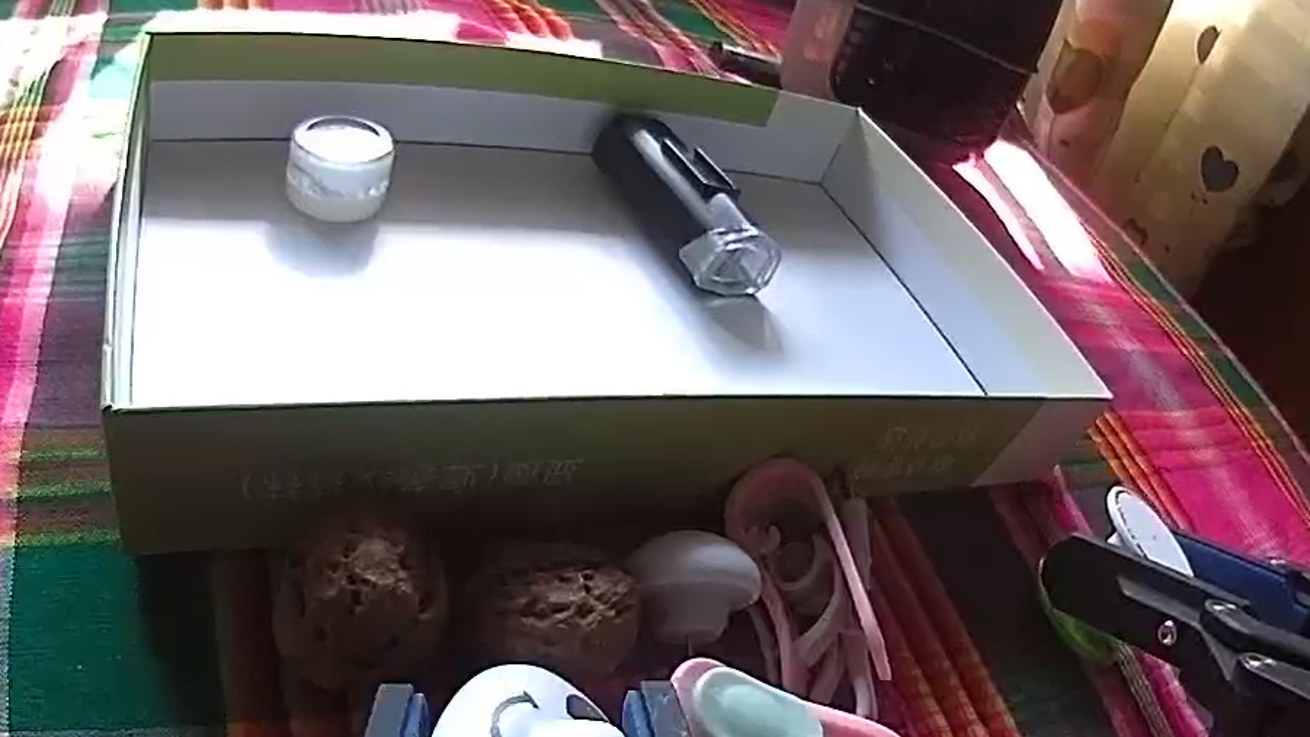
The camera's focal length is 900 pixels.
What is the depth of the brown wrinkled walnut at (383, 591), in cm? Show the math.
Actual size ~ 2.7 cm
Endpoints: (274, 606), (447, 583)
Apparent size = sqrt((447 - 274)**2 + (606 - 583)**2) = 175 px
Distance = focal length * actual size / apparent size = 900 * 2.7 / 175 = 13.9 cm
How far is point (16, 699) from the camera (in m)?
0.13
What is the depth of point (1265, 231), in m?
0.75
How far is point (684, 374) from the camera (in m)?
0.22
